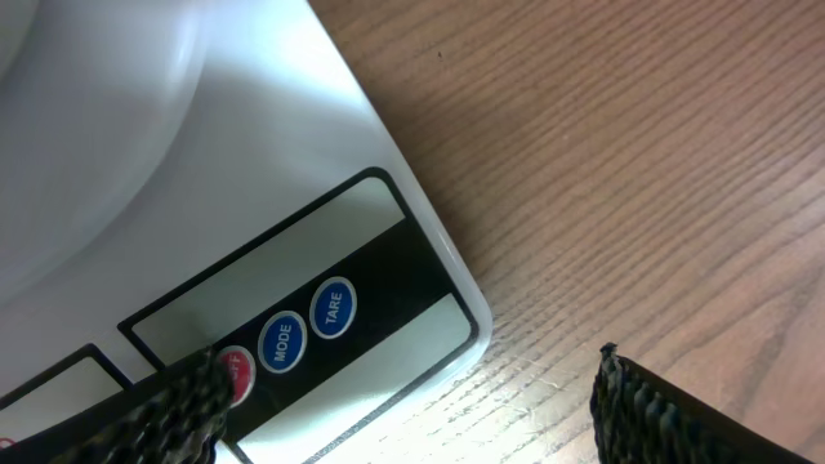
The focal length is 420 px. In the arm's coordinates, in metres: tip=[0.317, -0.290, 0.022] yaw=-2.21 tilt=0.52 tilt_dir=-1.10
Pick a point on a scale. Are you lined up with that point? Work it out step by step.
Scale: pixel (219, 221)
Spot straight below the gripper: (398, 362)
Gap right in the image ≈ -0.043 m
Gap up in the image ≈ 0.036 m
Image right, in the arm's axes = (cos(yaw), sin(yaw)) = (cos(-2.21), sin(-2.21)) = (-0.597, -0.803)
Image up, in the arm's axes = (-sin(yaw), cos(yaw)) = (0.803, -0.597)
Move = gap right × image right + gap up × image up = -0.043 × (-0.597, -0.803) + 0.036 × (0.803, -0.597) = (0.055, 0.013) m
Goal = tip + move = (0.317, -0.290) + (0.055, 0.013) = (0.372, -0.277) m
Distance to move = √(0.055² + 0.013²) = 0.057 m
Lined up (within 0.02 m)? 0.057 ≥ 0.02, so no
